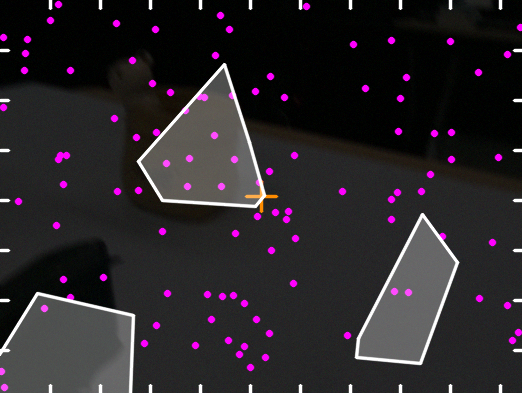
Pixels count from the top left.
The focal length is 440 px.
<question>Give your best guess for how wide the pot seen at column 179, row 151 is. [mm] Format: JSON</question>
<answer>{"estimate_mm": 76}</answer>
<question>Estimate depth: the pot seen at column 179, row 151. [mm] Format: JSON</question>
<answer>{"estimate_mm": 285}</answer>
